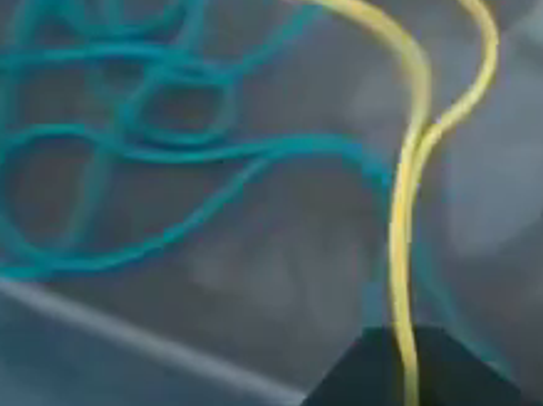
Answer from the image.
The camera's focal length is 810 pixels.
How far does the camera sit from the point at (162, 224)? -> 178 millimeters.
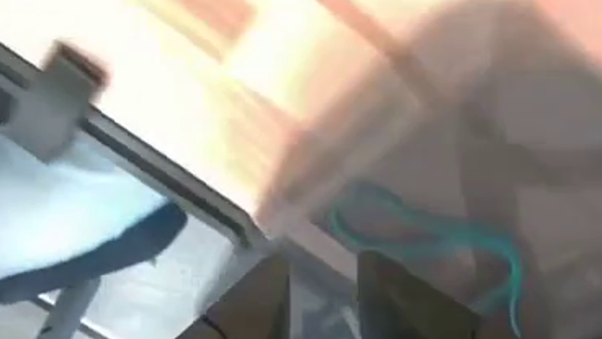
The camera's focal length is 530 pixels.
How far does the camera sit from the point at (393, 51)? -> 195 millimeters.
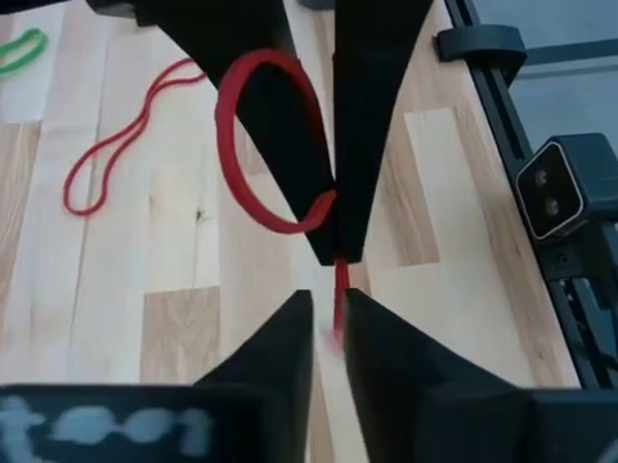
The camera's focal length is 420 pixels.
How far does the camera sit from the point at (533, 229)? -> 239 millimeters.
